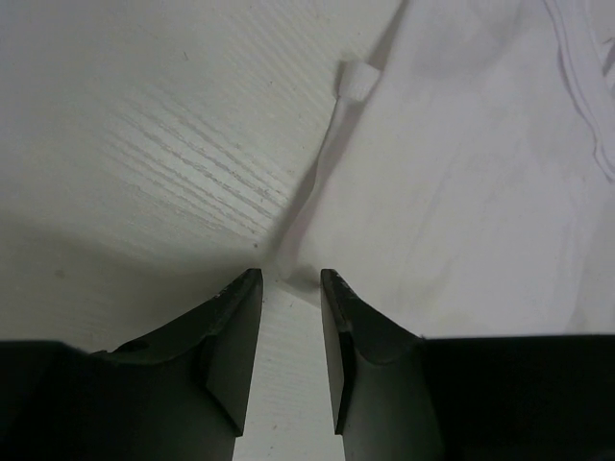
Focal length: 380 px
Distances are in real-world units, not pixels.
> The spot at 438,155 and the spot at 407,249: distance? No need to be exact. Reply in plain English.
Just about 2 inches.
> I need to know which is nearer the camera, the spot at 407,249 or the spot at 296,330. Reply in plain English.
The spot at 296,330 is nearer.
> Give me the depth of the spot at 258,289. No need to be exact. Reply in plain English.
The depth is 6 inches.
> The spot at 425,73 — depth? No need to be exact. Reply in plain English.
8 inches.
